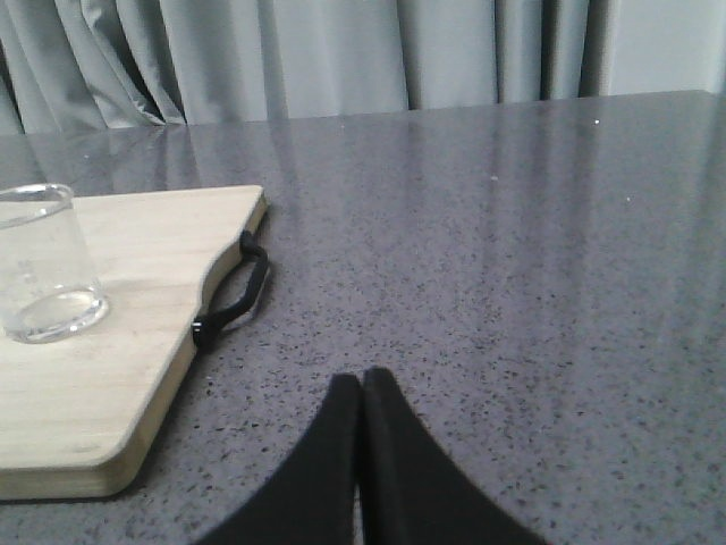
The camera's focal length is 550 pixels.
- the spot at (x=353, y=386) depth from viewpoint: 0.105 m
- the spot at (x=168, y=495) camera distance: 0.193 m
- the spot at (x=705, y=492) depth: 0.179 m
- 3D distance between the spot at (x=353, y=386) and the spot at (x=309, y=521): 0.040 m
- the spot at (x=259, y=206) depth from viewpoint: 0.406 m
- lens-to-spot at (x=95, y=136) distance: 0.710 m
